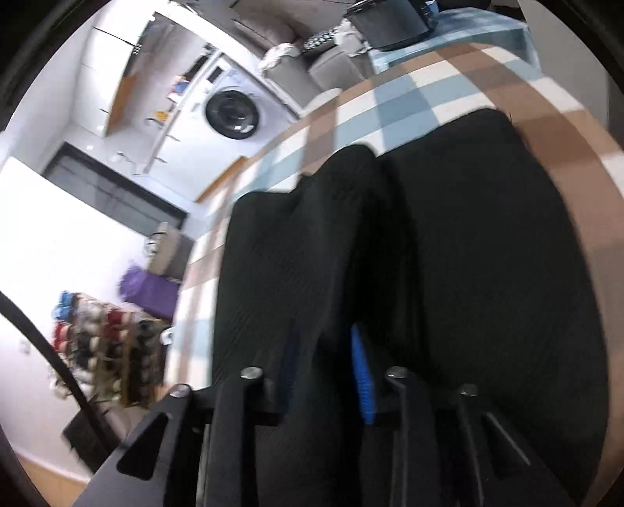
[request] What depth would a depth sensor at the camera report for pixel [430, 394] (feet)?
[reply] 0.2 feet
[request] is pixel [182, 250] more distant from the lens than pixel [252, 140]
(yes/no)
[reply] No
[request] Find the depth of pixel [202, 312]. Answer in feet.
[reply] 1.1 feet
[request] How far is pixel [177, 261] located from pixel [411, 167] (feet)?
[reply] 5.6 feet
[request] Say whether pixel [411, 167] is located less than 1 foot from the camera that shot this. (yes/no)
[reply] Yes
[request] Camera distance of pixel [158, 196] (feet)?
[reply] 8.3 feet
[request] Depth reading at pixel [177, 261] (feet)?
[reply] 4.9 feet
